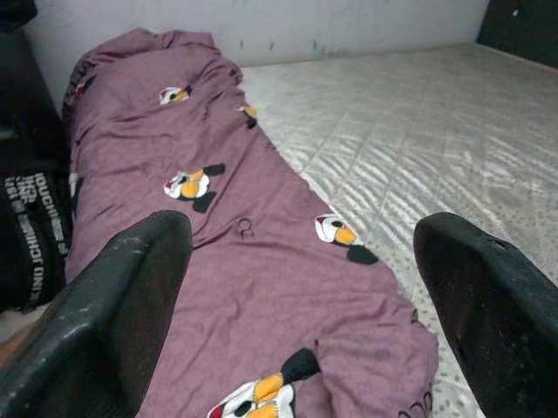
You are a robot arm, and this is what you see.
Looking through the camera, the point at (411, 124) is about 98.1 centimeters away.
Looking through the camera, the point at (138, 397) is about 7.2 centimeters away.
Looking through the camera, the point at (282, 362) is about 43.1 centimeters away.
